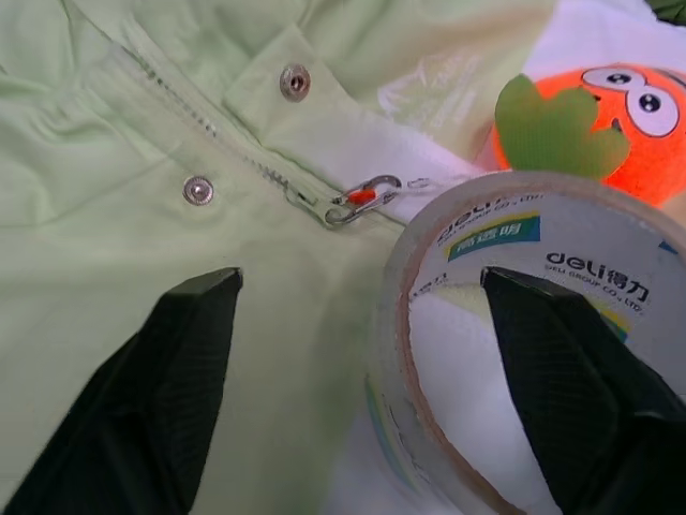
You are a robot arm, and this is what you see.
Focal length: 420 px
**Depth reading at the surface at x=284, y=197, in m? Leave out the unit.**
0.157

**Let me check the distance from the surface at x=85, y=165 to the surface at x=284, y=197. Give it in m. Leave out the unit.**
0.069

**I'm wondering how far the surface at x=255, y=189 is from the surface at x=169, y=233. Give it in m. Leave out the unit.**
0.034

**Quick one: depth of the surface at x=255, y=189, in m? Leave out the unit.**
0.155

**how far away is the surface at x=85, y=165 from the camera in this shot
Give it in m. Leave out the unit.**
0.144

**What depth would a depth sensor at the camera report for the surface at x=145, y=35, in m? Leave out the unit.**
0.157

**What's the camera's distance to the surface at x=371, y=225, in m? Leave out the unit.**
0.160

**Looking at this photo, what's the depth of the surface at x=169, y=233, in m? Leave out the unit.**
0.145

